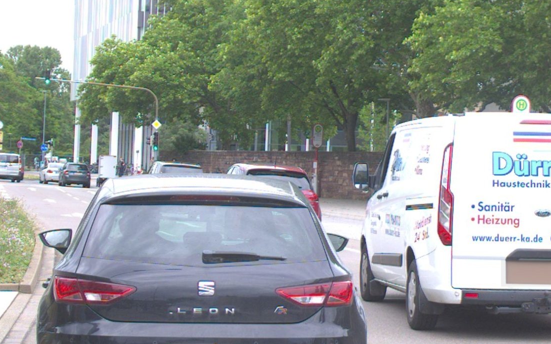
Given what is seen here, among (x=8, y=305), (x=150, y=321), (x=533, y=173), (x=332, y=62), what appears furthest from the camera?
(x=332, y=62)

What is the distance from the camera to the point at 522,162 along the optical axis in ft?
47.1

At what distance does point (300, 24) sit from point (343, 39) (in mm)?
2544

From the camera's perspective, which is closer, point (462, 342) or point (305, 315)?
point (305, 315)

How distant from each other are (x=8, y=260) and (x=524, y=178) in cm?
939

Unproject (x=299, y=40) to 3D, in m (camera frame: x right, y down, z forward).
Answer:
(1.06, -5.65, 74.00)

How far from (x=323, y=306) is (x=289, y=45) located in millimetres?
62109

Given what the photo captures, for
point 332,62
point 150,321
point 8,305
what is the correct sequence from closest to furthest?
point 150,321
point 8,305
point 332,62

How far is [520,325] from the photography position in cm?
1429

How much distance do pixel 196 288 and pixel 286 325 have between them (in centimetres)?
45

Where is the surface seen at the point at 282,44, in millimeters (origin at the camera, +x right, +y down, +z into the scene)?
(296, -5521, 74404)

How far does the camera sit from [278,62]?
7489 centimetres

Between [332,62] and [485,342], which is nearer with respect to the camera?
[485,342]

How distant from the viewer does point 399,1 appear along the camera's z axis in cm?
6624

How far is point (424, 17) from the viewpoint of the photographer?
7047cm

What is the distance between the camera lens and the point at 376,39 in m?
65.7

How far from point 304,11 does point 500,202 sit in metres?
55.1

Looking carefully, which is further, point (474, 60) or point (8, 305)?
point (474, 60)

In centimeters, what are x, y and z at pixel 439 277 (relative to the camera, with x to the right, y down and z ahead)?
(142, 91, 1484)

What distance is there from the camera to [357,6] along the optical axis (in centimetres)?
6681

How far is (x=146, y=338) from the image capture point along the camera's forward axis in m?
8.01

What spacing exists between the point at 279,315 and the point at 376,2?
5887 centimetres

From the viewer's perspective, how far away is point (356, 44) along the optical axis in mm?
66448
